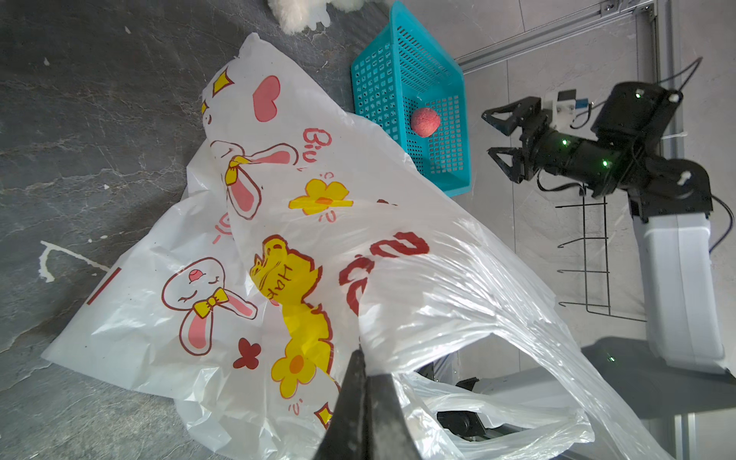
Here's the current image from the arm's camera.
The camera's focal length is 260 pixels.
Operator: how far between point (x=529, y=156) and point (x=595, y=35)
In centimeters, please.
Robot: 46.3 centimetres.
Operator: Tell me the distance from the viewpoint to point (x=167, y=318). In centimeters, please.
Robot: 20.1 centimetres.
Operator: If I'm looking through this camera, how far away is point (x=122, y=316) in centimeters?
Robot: 18.1 centimetres.
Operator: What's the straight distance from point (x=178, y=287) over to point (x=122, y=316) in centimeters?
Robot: 3.6 centimetres.
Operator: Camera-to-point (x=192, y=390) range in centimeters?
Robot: 20.4 centimetres.
